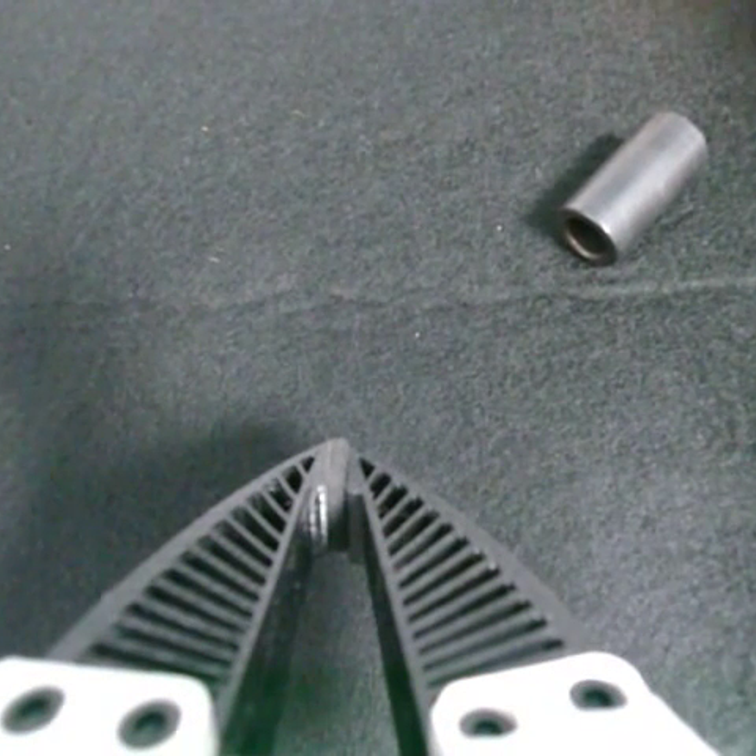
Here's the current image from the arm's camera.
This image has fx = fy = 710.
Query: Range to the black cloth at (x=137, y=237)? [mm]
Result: The black cloth at (x=137, y=237) sits about 184 mm away.
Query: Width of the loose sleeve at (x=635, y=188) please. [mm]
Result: Somewhere near 18 mm.
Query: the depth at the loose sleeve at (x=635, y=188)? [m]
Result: I'd say 0.166 m.
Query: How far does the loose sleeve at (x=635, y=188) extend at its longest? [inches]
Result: Somewhere around 1.6 in.
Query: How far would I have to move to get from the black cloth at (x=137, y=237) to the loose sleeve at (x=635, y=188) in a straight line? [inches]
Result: The distance is about 4.8 in.
